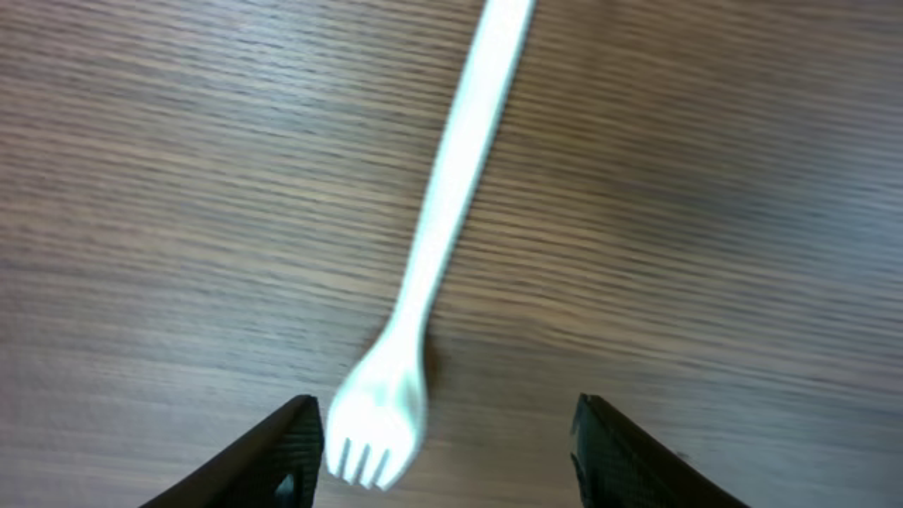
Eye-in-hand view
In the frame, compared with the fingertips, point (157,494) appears lower.
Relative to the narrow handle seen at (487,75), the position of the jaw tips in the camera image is lower.
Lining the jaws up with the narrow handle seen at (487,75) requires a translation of 1.0 centimetres right and 6.2 centimetres up.
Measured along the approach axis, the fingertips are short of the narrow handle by 5.5 centimetres.
